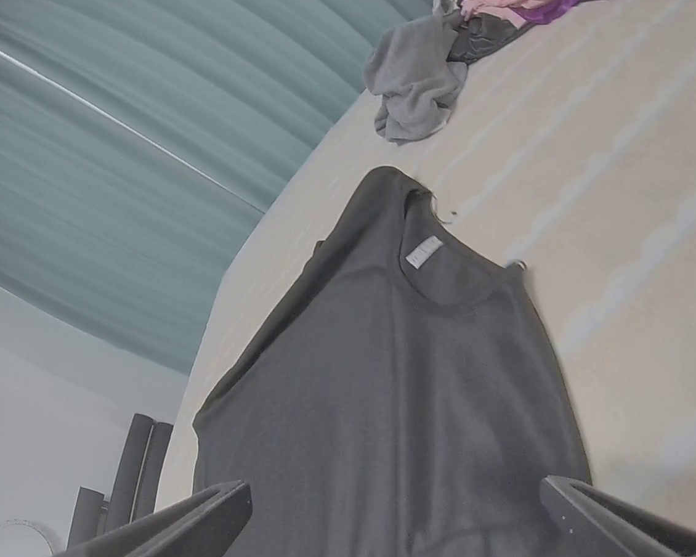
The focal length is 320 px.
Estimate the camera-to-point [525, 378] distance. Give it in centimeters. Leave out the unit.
14.0
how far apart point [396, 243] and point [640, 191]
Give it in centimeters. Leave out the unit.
21.3
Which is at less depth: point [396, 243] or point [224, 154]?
point [396, 243]
